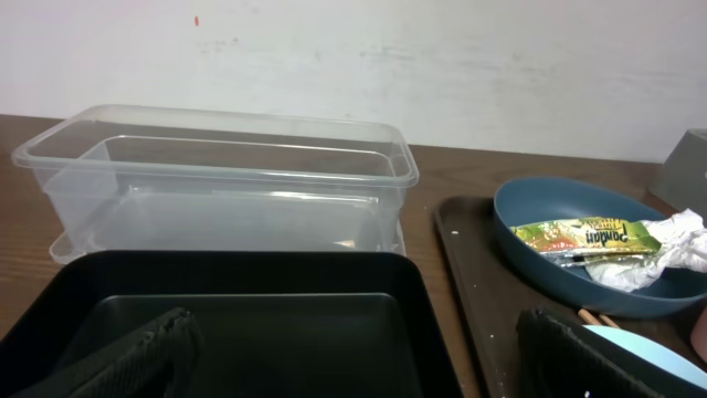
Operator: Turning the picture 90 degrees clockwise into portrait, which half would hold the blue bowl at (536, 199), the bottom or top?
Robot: bottom
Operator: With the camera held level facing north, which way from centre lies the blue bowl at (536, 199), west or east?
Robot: east
